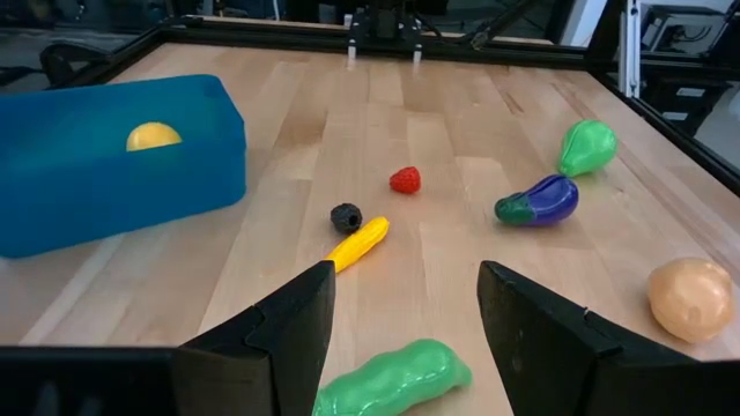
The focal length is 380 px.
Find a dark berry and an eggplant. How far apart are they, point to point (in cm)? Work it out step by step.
Dark berry: at (345, 213), depth ≈ 27.9 cm
Eggplant: at (540, 206), depth ≈ 29.2 cm
Gap across the image ≈ 15.2 cm
Depth gap = 29.2 - 27.9 = 1.3 cm
Distance = sqrt(gap across the image^2 + depth gap^2) = sqrt(15.2^2 + 1.3^2) = 15.3 cm
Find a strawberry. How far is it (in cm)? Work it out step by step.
Position in the image: (407, 178)
Opposite edges: (390, 180), (420, 180)
Size in pixels = 420 - 390 = 30 px
Real size ≈ 2.6 cm
Depth = focal length * real size / size in pixels = 380 * 2.6 / 30 = 32.9 cm
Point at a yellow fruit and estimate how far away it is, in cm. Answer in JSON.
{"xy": [153, 134], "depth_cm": 30.7}
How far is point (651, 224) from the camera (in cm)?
32.3
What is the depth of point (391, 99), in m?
0.487
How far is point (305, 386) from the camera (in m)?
0.078
